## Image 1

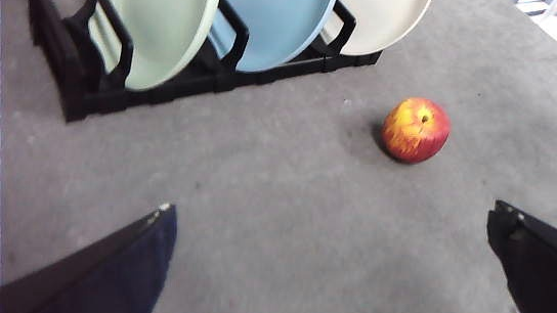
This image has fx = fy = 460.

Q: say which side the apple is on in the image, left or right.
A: right
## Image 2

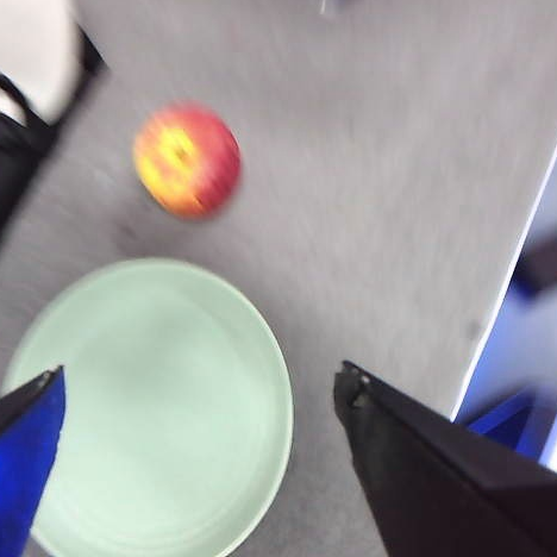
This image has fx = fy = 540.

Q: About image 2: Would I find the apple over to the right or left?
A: left
